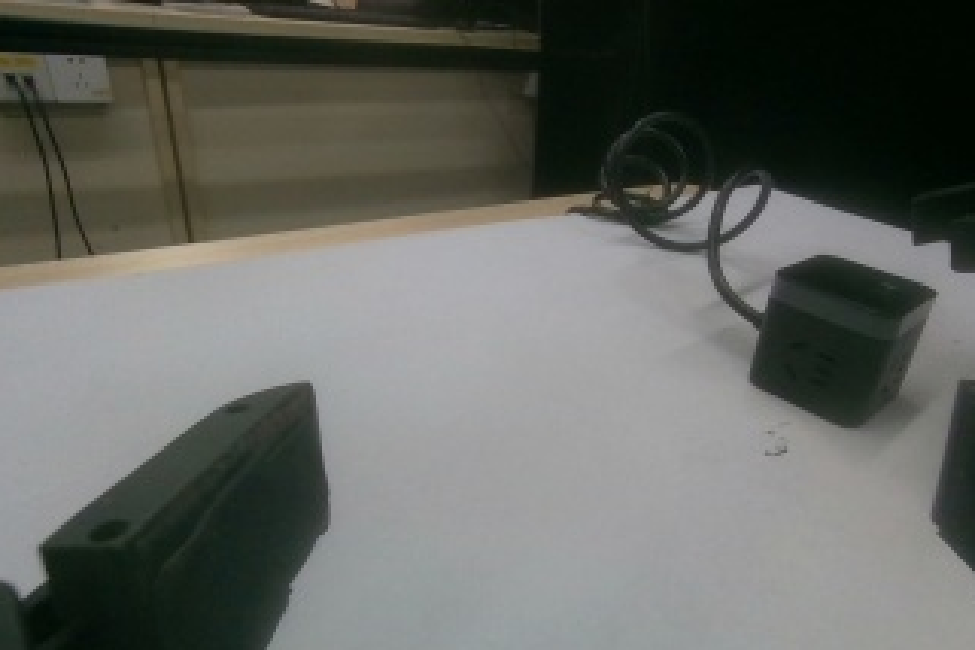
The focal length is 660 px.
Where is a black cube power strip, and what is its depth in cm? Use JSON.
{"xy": [848, 311], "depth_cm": 28.2}
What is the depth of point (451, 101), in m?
1.58
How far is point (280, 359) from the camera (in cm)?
30.0
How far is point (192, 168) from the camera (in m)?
1.29
